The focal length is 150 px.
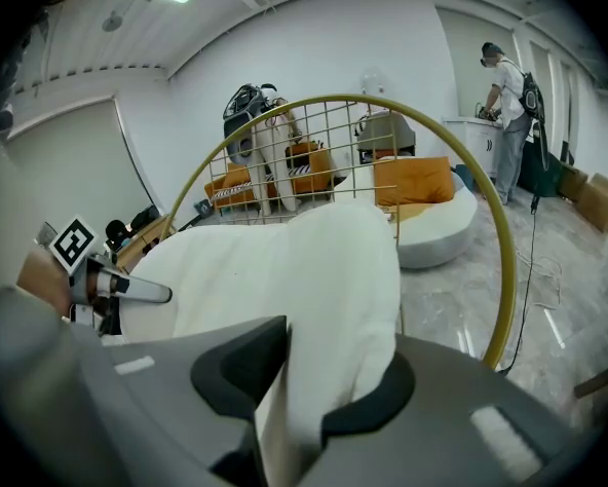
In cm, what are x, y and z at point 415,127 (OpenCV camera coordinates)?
(139.0, -144.6, 140.1)

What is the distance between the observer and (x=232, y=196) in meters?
1.92

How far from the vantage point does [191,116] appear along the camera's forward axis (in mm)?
1875

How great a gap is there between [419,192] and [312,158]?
3.401ft

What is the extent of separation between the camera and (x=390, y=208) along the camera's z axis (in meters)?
0.88

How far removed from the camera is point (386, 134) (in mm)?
906

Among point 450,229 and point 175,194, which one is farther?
point 175,194

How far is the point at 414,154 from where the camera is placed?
3.341 feet

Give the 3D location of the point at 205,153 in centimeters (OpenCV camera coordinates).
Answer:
(-176.1, -160.6, 227.3)

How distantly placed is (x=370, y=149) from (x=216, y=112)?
7.947 feet

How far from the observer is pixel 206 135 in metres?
2.06

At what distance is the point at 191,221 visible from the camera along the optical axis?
2474 millimetres

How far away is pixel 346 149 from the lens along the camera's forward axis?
6.034 feet

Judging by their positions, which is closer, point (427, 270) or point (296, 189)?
point (427, 270)

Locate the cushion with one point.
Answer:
(282, 255)

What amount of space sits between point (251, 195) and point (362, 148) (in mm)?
1418

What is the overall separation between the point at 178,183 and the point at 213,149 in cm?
86.6

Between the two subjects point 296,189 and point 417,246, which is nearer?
point 417,246
